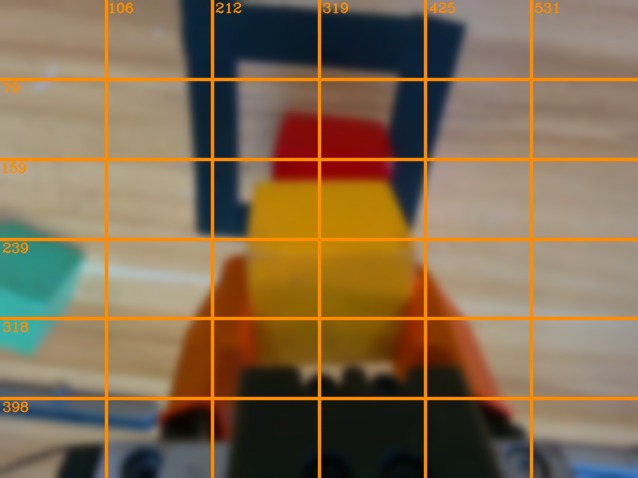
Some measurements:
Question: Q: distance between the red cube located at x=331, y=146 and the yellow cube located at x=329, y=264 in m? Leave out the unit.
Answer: 0.056

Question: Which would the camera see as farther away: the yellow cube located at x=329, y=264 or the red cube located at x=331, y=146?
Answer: red cube

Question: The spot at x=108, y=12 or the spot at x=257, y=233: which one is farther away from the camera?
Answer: spot at x=108, y=12

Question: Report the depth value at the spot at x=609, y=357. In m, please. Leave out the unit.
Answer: 0.251

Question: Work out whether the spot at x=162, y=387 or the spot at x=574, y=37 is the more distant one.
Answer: spot at x=162, y=387

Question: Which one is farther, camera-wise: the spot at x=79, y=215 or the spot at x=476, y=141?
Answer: spot at x=79, y=215

